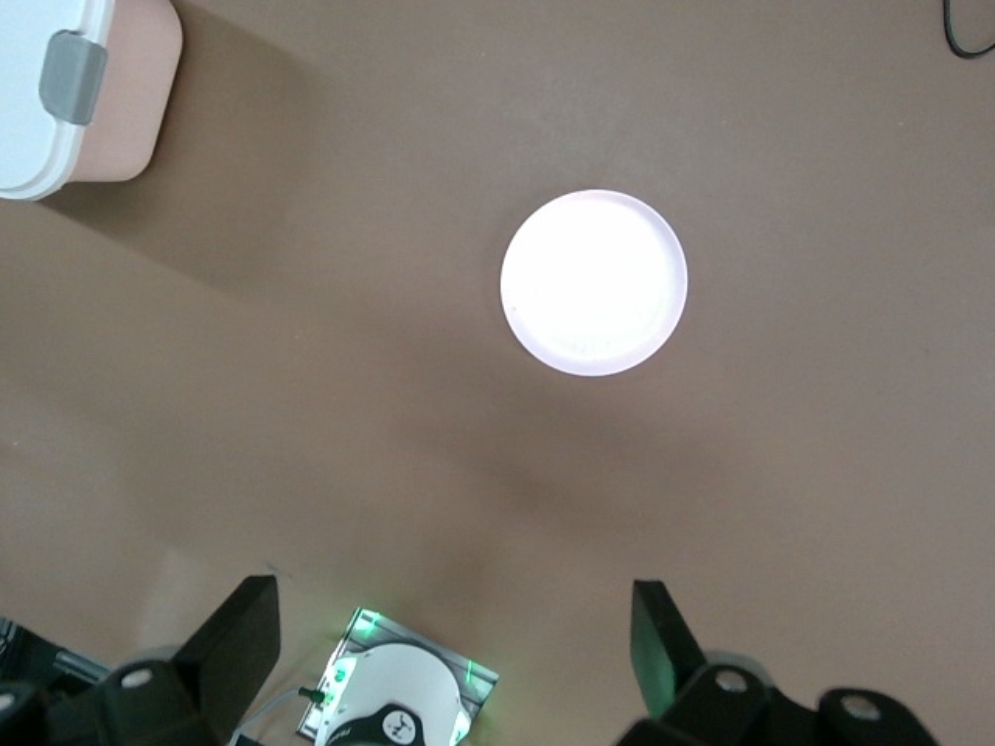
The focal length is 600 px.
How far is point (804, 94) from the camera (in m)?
0.559
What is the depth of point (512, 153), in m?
0.598
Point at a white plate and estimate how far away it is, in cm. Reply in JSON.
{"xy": [596, 271], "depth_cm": 61.2}
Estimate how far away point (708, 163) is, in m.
0.582
